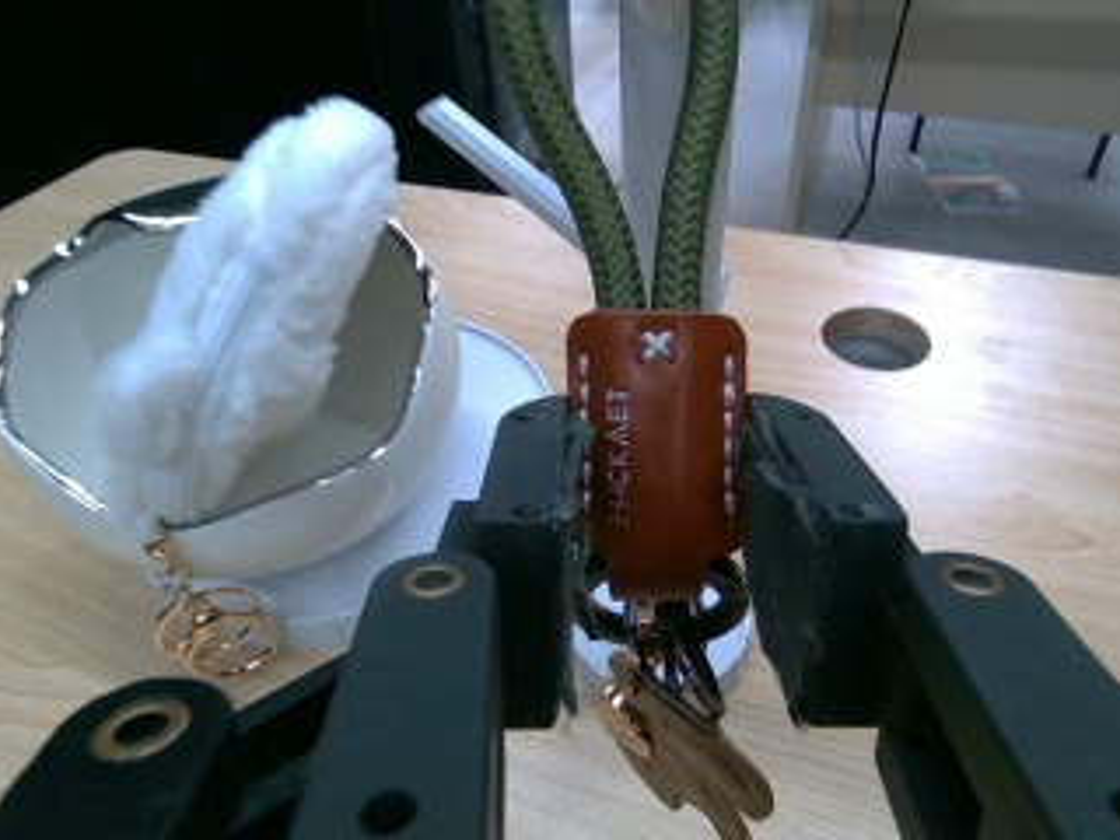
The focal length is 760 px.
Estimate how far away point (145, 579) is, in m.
0.274
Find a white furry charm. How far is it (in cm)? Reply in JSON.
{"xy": [215, 379], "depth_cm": 17.2}
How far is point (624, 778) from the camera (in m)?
0.215
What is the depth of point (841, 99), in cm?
132.7
